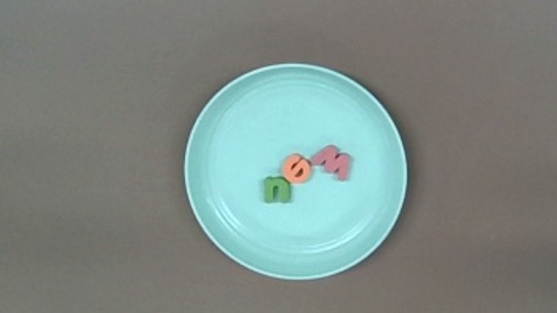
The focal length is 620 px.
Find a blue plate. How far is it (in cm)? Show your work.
Pixel: (276, 112)
Opposite edges: (185, 171), (406, 171)
Span in the image = 406 − 185 = 221 px
Physical span ≈ 19.9 cm
Depth = focal length × physical span ÷ span in the image = 620 × 19.9 ÷ 221 = 55.8 cm
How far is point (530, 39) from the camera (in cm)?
54.4
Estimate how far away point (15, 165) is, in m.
0.589
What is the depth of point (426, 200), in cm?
57.7
